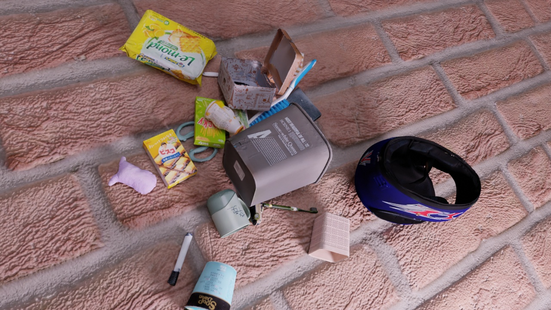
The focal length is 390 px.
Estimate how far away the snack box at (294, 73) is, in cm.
126.8
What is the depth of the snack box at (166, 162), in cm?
104.8
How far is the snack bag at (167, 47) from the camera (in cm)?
115.3
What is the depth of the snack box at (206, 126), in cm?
111.5
